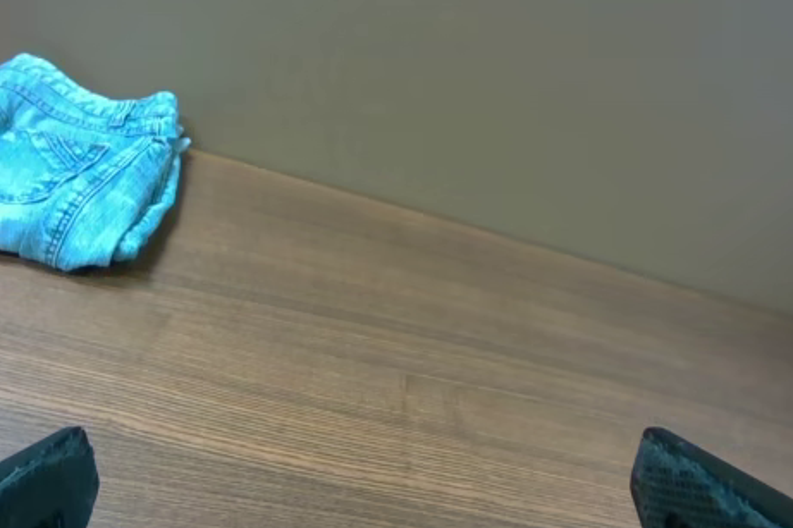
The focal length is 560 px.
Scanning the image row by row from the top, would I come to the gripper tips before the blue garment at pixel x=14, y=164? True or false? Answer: False.
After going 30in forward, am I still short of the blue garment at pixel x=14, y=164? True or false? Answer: False.
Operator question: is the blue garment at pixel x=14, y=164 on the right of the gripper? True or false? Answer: False.
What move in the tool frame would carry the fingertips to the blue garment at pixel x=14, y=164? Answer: Left 10.8in / down 1.9in / forward 13.5in.
